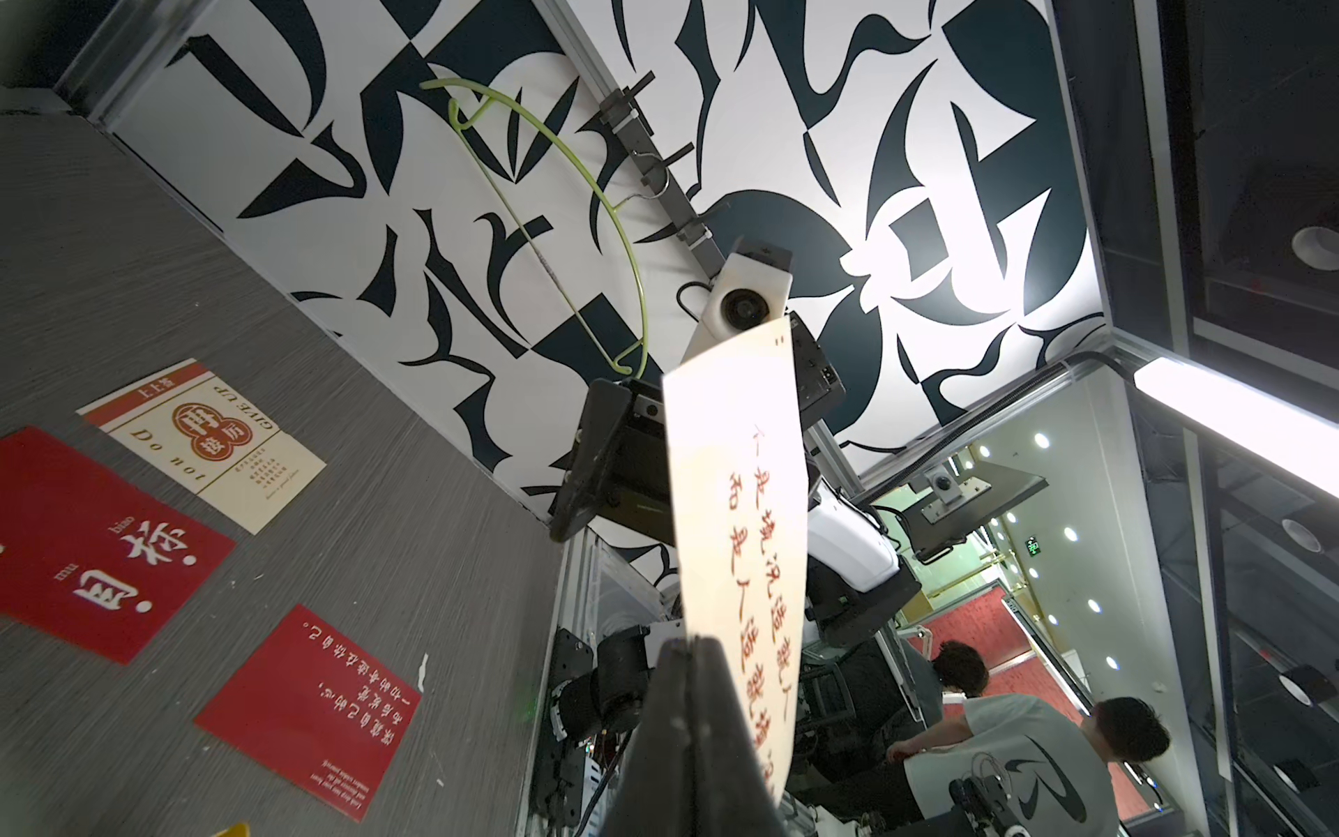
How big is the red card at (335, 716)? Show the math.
Real size ≈ 14.0 cm
Edge pixels: (245, 662), (394, 752)
Apparent size = sqrt((394 - 245)^2 + (752 - 662)^2) = 174 px
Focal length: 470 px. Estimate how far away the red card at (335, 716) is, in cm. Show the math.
Distance = focal length * real size / apparent size = 470 * 14.0 / 174 = 37.8 cm
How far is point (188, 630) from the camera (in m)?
0.341
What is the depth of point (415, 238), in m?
0.624
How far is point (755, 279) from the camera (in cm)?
19.5
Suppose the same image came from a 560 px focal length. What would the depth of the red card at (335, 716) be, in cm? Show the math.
Distance = focal length * real size / apparent size = 560 * 14.0 / 174 = 45.1 cm
